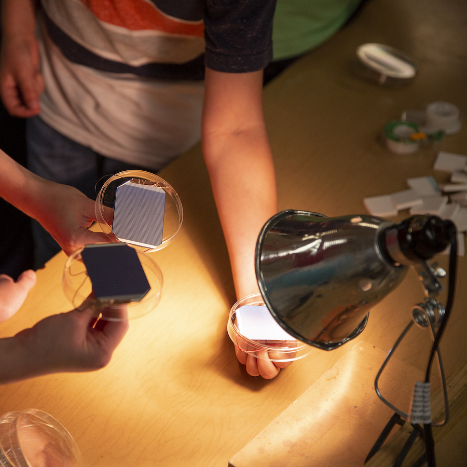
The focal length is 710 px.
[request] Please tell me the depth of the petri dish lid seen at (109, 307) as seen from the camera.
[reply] ~64.4 cm.
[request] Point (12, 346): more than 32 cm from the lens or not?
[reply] Yes.
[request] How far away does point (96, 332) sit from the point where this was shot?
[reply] ~67.5 cm.
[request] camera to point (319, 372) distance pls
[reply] ~83.8 cm.
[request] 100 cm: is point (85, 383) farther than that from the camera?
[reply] No.
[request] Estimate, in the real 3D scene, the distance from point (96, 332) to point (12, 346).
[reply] ~8.3 cm.
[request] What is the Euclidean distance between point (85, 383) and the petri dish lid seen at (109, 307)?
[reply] ~20.0 cm.
